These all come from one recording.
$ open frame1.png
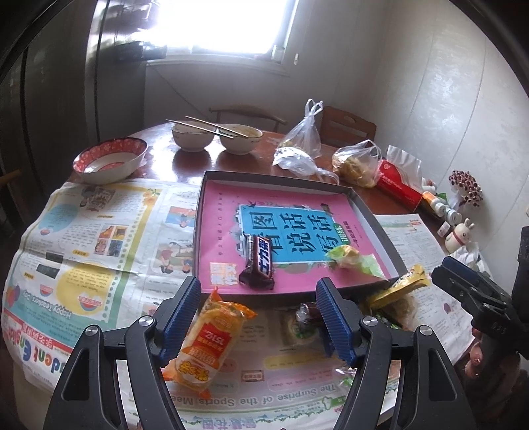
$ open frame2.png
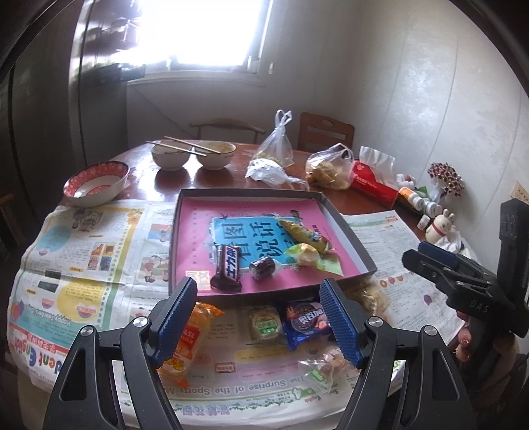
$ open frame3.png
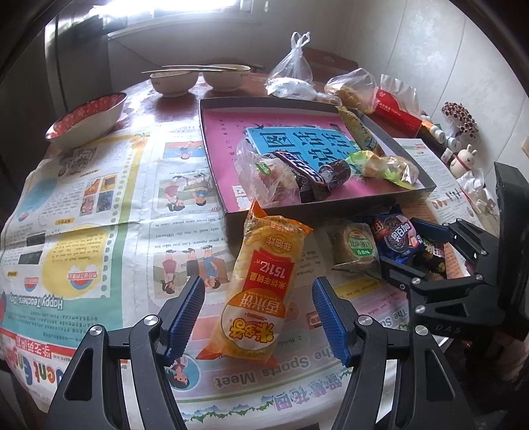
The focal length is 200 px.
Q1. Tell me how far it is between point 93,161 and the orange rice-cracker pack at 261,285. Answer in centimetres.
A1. 28.0 cm

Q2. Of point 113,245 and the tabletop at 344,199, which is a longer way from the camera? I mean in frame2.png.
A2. the tabletop at 344,199

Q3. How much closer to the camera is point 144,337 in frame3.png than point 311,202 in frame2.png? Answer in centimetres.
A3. 37.6 cm

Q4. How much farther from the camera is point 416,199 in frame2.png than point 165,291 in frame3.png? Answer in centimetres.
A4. 38.6 cm

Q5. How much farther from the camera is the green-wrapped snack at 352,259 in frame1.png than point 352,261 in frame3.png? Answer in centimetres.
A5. 10.8 cm

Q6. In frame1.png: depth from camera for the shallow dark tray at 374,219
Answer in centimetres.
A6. 34.1 cm

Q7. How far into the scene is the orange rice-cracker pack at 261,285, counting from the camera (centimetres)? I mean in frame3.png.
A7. 10.7 cm

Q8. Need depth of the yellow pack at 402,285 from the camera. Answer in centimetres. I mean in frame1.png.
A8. 21.7 cm

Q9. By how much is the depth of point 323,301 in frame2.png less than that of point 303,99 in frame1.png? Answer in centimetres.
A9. 106.5 cm

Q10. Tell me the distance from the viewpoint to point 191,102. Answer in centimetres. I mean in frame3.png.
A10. 34.0 cm

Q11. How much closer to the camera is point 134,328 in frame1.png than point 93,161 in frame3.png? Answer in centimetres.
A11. 13.8 cm

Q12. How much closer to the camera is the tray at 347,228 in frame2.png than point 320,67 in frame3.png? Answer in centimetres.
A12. 55.8 cm

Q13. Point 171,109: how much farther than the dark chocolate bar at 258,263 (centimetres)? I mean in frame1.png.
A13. 84.8 cm

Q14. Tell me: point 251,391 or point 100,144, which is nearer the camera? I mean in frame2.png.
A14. point 251,391

